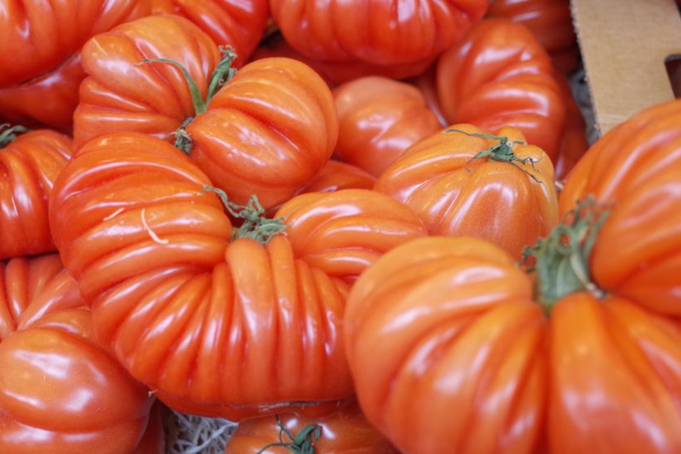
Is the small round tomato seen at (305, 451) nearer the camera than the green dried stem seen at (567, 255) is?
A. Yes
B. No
B. No
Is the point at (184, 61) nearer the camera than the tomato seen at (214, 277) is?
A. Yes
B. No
B. No
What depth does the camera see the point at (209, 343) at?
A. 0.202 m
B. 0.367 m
B. 0.367 m
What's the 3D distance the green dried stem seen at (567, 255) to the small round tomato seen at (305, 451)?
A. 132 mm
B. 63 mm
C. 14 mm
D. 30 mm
A. 132 mm
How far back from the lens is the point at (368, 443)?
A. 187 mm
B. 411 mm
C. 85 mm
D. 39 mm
B. 411 mm
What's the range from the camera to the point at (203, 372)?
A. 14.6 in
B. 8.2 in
A. 14.6 in
